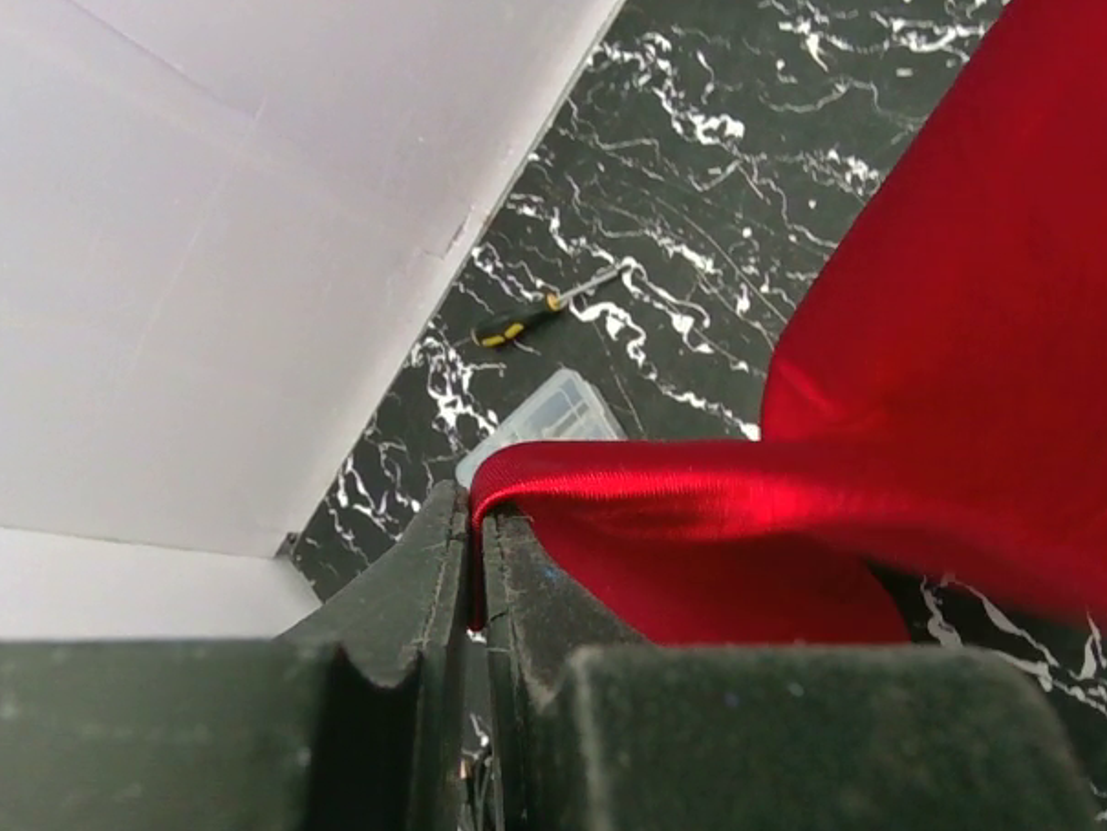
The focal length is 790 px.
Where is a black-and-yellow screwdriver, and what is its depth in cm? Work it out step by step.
Position in the image: (509, 324)
Opposite edges: (475, 341), (627, 265)
Size in the image = √((627 - 475)² + (341 - 265)²) = 170 px
Physical size ≈ 15.1 cm
Depth = focal length × physical size / size in the image = 790 × 15.1 / 170 = 70.2 cm
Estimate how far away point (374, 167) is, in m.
0.708
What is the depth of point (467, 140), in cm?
74.3
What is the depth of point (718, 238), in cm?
59.5
